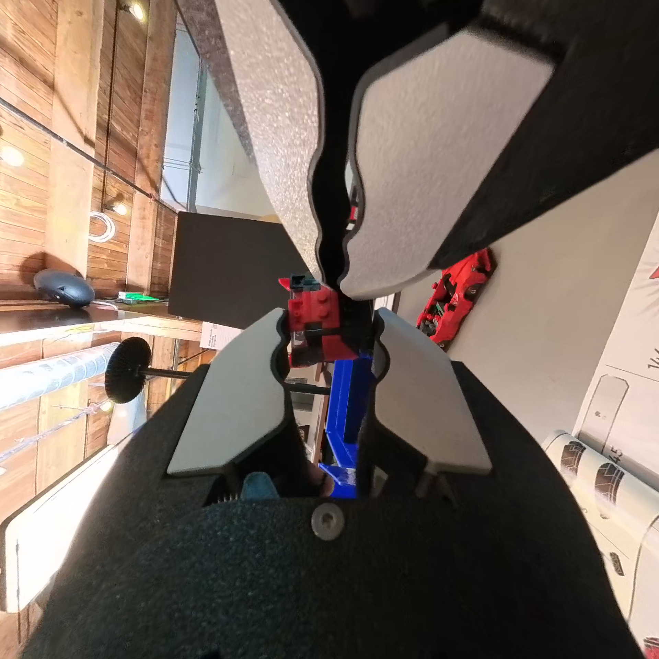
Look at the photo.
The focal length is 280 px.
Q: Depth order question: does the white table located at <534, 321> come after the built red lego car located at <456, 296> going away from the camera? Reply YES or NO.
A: NO
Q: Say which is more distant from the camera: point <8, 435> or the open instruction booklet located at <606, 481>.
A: Point <8, 435>
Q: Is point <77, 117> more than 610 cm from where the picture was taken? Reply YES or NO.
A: NO
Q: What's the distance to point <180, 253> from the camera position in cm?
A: 76.3 cm
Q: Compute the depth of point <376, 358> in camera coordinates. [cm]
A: 10.8 cm
